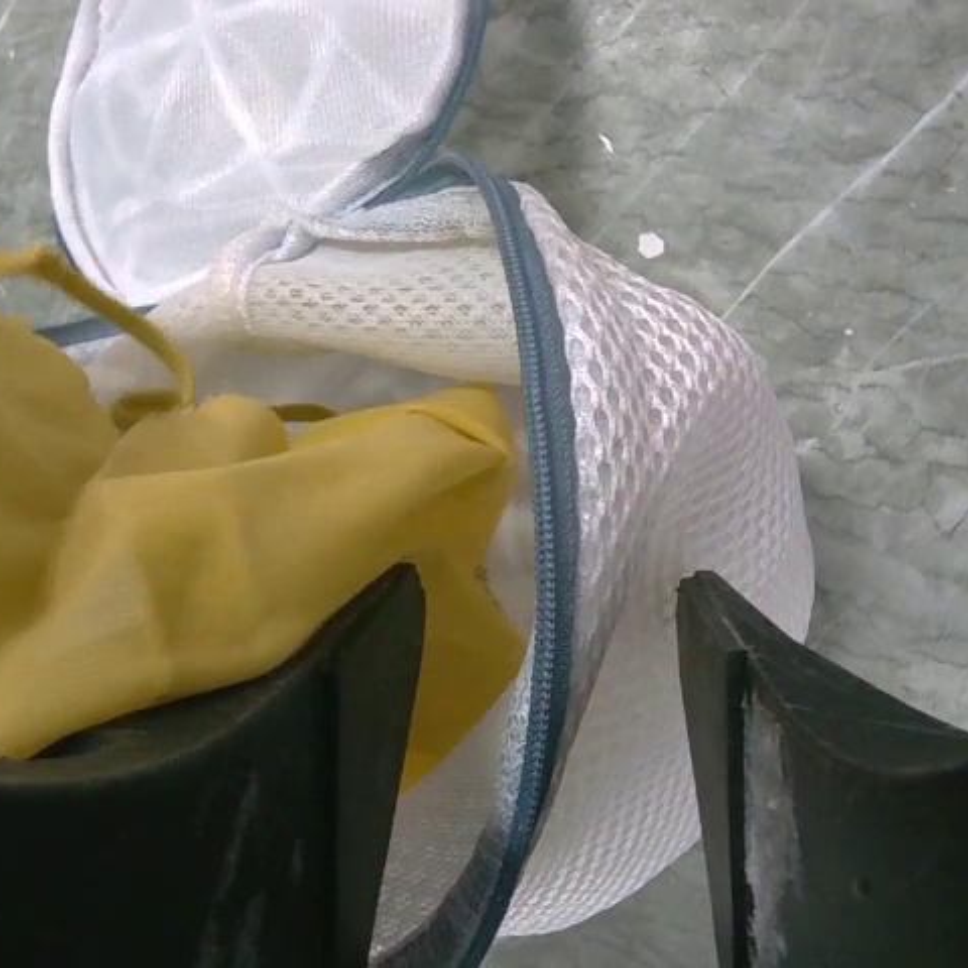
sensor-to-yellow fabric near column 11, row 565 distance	0.089 m
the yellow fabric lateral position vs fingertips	left 0.053 m
